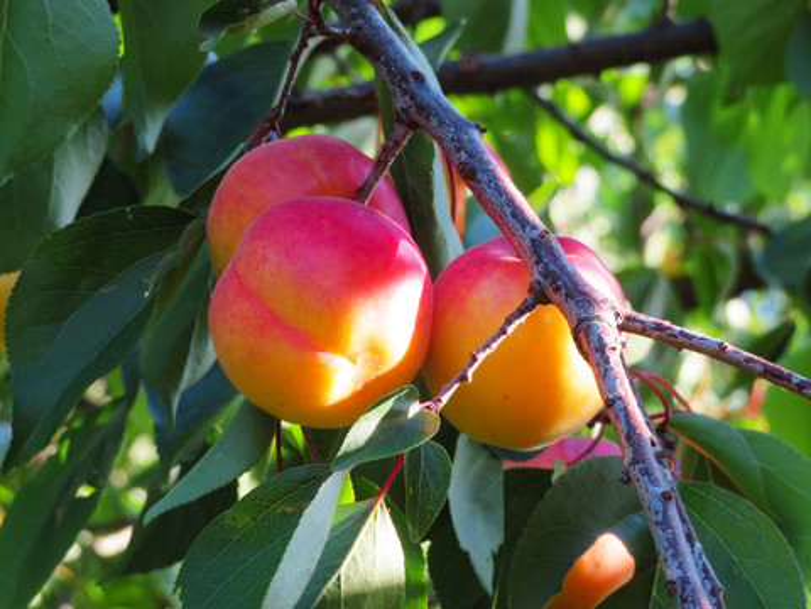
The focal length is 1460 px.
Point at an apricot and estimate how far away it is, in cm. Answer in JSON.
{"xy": [321, 310], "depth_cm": 30.0}
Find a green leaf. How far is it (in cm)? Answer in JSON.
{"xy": [80, 313], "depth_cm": 35.2}
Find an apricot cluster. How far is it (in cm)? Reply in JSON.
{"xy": [377, 305], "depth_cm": 30.2}
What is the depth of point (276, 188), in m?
0.33
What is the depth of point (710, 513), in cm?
33.4
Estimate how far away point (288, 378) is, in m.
0.30
